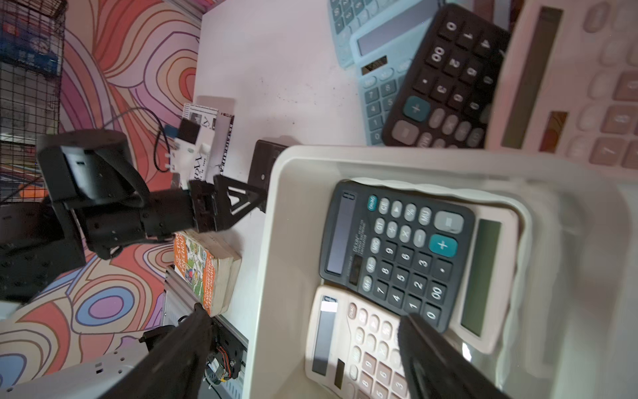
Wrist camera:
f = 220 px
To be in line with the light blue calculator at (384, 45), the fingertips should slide 9.2 cm to the right.
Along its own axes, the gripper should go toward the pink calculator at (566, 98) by 19.9 cm to the right and 7.5 cm up.
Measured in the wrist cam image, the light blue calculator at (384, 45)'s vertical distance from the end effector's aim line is 12.4 cm up.
